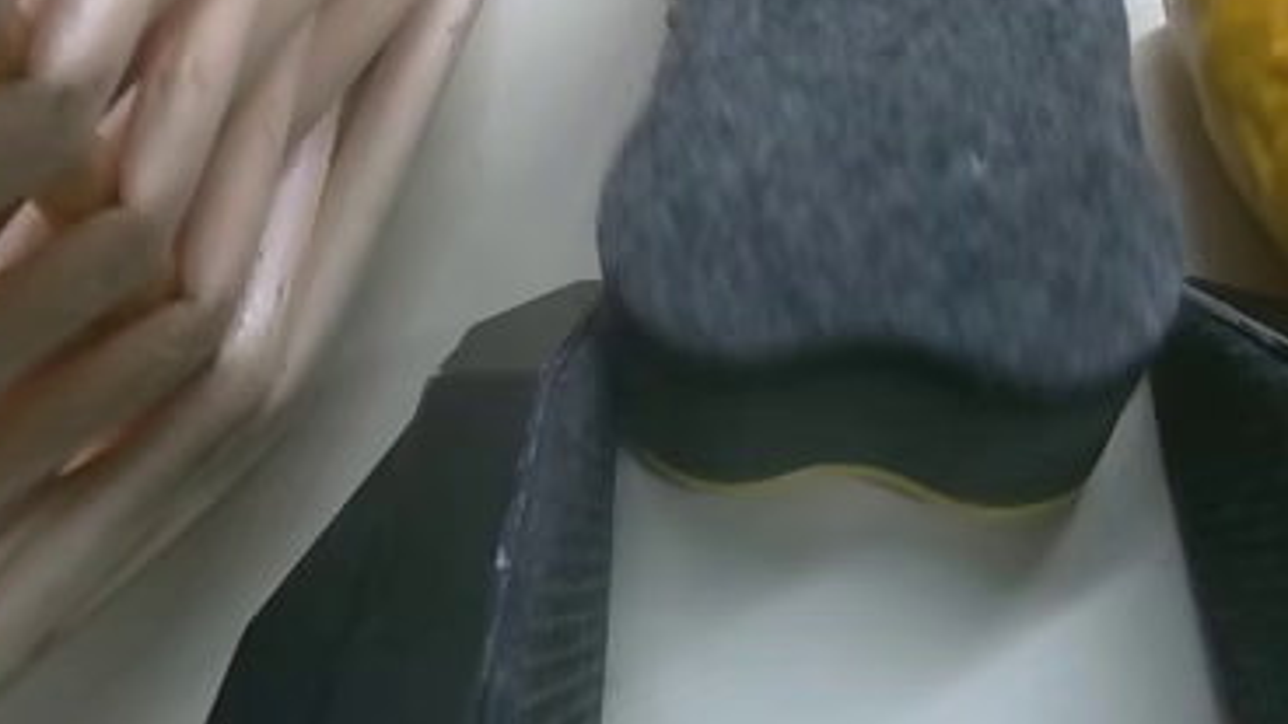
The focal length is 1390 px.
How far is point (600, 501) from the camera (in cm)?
9.3
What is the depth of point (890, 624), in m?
0.094
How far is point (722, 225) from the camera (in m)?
0.088
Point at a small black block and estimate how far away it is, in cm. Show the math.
Location: (894, 89)
Opposite edges: (655, 77), (1134, 100)
Span in the image = √((1134 − 655)² + (100 − 77)²) = 480 px
Actual span ≈ 3.2 cm
Depth = focal length × actual span ÷ span in the image = 1390 × 3.2 ÷ 480 = 9.3 cm
